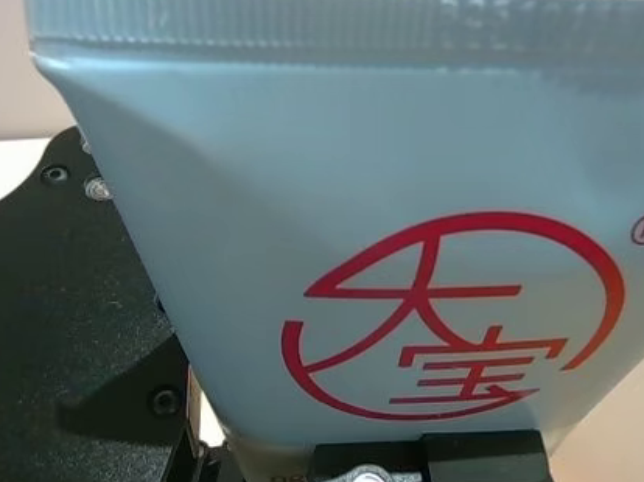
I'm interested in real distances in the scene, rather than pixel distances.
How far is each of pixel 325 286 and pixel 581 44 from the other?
0.114 feet

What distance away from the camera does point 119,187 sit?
0.061m

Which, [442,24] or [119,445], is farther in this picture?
[119,445]

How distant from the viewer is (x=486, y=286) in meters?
0.069

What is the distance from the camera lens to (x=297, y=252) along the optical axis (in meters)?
0.065

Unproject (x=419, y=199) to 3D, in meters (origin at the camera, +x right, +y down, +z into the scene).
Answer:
(0.010, -0.004, 0.060)

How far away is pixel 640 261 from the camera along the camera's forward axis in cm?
6.7

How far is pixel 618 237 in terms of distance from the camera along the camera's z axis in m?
0.064

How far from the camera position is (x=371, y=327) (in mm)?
74

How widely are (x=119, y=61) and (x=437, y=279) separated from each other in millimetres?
39

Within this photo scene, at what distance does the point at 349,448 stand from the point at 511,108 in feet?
0.209

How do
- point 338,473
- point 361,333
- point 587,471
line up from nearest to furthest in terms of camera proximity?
point 361,333 < point 338,473 < point 587,471

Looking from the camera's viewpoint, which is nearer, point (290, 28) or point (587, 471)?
point (290, 28)

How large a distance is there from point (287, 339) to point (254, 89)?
3.4cm

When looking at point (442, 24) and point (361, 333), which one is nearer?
point (442, 24)

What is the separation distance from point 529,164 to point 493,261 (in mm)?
13

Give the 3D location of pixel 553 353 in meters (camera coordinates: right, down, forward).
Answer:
(0.030, 0.015, 0.079)

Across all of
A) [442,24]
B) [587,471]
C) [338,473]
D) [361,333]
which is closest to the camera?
[442,24]

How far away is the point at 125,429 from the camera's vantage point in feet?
0.271

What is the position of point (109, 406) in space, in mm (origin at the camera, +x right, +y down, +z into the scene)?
(-30, 23, 84)

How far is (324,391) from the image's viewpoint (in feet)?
0.277

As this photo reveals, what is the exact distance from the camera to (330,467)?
0.098m

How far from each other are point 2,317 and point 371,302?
0.180 ft
